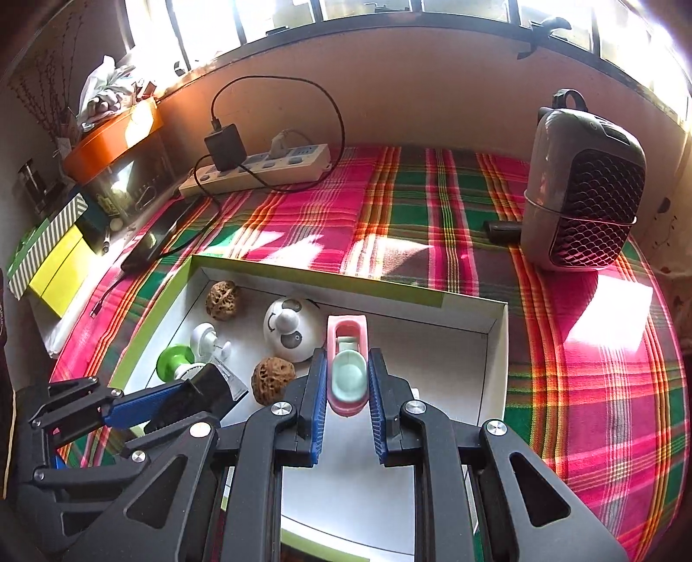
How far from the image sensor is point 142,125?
1.052 ft

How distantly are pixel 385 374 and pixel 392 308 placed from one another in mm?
70

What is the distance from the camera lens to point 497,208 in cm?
23.7

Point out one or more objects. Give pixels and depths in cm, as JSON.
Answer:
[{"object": "pink clip", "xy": [347, 368], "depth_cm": 10.6}]

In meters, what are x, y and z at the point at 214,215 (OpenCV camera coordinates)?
(-0.173, -0.099, 0.317)

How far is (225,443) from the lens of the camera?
65mm

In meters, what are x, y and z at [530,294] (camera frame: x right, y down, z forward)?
(0.143, 0.003, 0.168)

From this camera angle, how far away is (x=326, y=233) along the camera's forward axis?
0.801 feet

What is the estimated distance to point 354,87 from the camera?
308 millimetres

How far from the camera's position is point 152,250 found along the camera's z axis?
273mm

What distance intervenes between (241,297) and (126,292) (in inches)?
8.00

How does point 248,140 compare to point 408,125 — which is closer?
point 408,125

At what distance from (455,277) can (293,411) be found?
157 millimetres

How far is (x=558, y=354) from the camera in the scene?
0.439 feet

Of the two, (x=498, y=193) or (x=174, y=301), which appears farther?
(x=498, y=193)

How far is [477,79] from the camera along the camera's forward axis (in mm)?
241

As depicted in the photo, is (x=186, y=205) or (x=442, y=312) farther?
(x=186, y=205)

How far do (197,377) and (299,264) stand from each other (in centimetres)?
13.0
